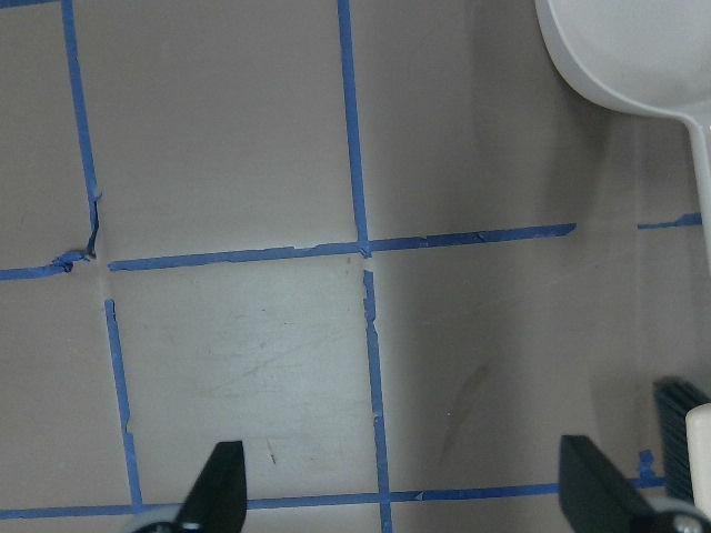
Q: Tell me the distance between the camera and the white dustpan seen at (636, 56).
A. 17 inches
B. 32 inches
A: A.
Q: For the white dustpan seen at (636, 56), what's the left/right correction for the gripper?
A. 9 inches to the left
B. 9 inches to the right
A: B.
